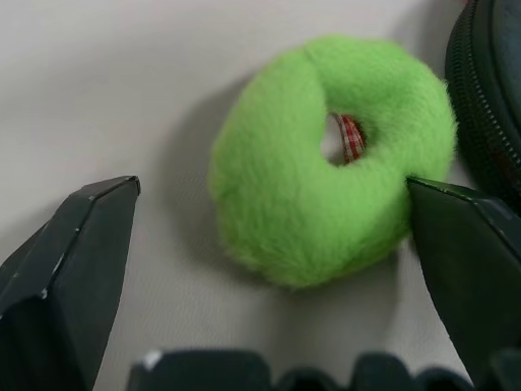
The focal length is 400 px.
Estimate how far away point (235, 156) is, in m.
0.09
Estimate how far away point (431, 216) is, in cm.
8.4
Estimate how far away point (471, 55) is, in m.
0.12
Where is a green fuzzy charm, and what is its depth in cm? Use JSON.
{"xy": [305, 220], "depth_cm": 8.3}
